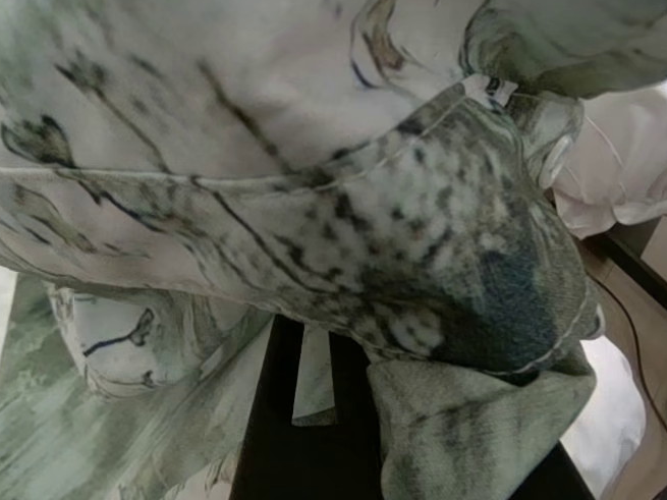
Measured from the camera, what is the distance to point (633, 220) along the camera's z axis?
3.757 feet

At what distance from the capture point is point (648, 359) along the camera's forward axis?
141.6 cm

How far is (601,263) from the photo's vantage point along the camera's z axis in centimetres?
149.7

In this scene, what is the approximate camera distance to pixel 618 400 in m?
0.556
